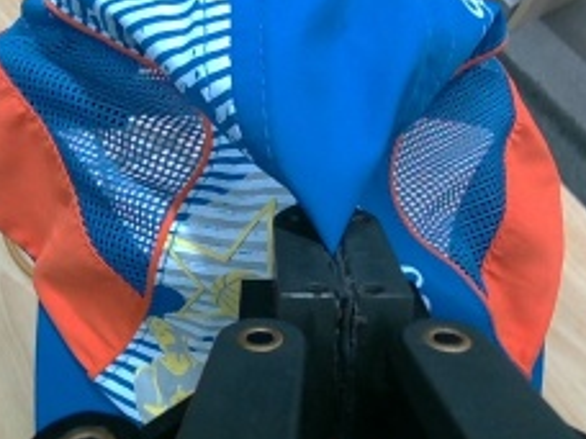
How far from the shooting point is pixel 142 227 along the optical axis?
124 millimetres

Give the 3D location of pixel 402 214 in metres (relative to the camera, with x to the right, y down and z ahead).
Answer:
(0.025, -0.001, 0.129)

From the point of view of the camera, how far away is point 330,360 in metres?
0.08

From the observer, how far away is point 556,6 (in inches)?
65.96

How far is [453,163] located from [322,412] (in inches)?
2.90

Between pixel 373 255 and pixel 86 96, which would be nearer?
pixel 373 255

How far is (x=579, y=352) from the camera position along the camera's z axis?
0.47 metres

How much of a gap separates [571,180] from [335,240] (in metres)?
1.46

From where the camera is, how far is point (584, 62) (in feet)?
5.24

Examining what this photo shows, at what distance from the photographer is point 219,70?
0.331ft

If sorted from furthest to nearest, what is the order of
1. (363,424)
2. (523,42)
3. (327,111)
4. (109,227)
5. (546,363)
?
(523,42) → (546,363) → (109,227) → (327,111) → (363,424)

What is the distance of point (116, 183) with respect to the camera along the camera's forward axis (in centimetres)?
12.4

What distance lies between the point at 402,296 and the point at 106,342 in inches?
3.33

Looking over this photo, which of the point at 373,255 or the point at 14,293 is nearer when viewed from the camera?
the point at 373,255

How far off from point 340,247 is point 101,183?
5.9 cm

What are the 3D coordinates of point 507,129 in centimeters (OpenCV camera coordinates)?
(5.2, -2.2, 13.8)

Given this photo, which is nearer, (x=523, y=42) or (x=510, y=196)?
(x=510, y=196)

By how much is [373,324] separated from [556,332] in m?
0.45

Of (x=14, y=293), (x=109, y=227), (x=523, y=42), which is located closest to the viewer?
(x=109, y=227)

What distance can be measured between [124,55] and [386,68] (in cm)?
5.2

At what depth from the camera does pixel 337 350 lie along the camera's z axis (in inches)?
3.27

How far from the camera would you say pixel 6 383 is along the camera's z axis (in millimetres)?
360

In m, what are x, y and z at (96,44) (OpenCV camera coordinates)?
(-0.040, -0.036, 0.113)
